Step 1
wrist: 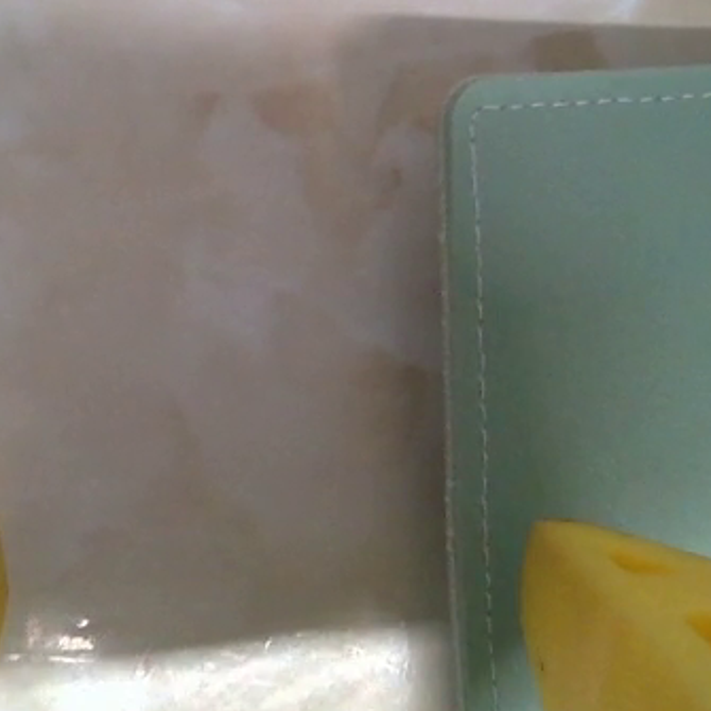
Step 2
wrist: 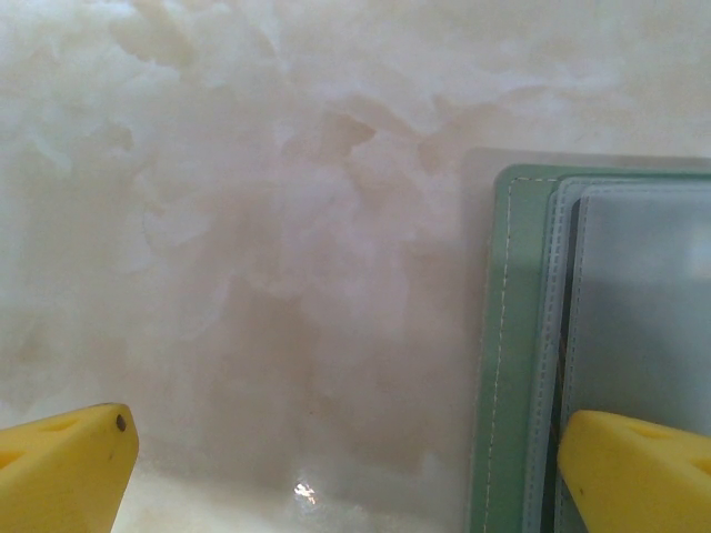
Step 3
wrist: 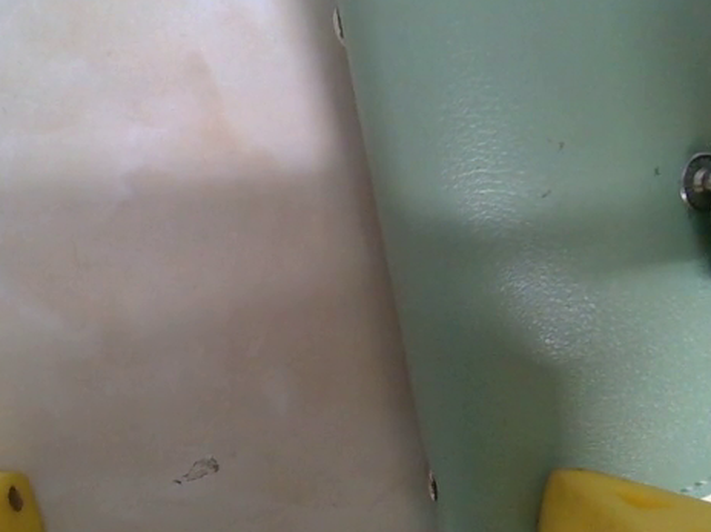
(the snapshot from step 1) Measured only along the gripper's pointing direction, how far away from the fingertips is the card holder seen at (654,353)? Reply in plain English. 2.0 cm from the fingertips.
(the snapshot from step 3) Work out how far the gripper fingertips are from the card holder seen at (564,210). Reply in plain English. approx 6.0 cm
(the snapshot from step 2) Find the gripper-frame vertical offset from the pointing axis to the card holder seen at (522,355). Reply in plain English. You need 1.1 cm up.
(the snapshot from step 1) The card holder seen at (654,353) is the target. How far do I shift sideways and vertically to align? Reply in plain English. About 4.9 cm right and 1.5 cm up.
